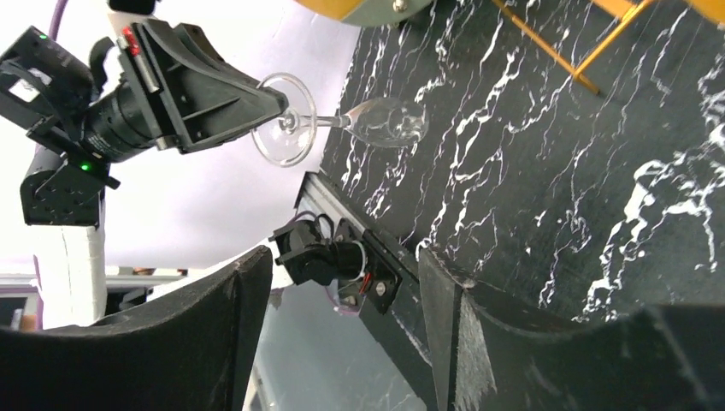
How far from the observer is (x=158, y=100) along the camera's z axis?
292mm

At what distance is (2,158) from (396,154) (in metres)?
0.627

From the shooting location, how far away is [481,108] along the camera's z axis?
1.466 ft

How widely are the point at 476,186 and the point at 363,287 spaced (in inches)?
9.94

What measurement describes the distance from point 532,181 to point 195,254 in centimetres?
69.5

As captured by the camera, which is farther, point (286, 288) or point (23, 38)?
point (286, 288)

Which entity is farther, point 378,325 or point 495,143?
point 378,325

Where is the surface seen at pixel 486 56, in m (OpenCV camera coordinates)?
(0.150, -0.186, 0.449)

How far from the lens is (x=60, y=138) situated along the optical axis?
1.038 ft

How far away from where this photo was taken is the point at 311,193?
0.818 metres

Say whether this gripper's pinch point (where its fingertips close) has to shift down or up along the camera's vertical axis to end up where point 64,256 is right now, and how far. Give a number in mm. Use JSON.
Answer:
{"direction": "down", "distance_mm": 31}

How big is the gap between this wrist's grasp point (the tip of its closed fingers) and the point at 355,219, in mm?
504

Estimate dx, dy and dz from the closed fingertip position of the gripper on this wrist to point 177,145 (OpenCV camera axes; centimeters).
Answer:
(-14.0, -6.8, 14.5)

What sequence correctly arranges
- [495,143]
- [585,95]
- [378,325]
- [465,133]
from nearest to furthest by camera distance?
[585,95] < [495,143] < [465,133] < [378,325]

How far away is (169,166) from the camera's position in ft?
2.293

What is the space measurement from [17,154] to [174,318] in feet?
2.428

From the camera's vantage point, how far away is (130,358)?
0.187ft

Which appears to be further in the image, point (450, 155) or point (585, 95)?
point (450, 155)

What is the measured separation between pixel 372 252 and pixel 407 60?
30.7 cm

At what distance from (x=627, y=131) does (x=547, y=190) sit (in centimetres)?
8.3

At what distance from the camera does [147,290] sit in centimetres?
52.2

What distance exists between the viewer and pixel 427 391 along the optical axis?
0.465 metres

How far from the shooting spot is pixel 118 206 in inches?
27.14

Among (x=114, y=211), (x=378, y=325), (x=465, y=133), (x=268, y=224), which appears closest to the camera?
(x=465, y=133)

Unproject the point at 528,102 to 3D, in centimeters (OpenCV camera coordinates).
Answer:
(17.7, -11.4, 39.3)

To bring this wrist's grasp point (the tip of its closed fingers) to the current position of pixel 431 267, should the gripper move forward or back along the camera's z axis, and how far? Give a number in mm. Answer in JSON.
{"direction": "back", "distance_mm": 27}

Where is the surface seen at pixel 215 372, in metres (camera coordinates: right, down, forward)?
(-0.036, 0.040, 0.090)
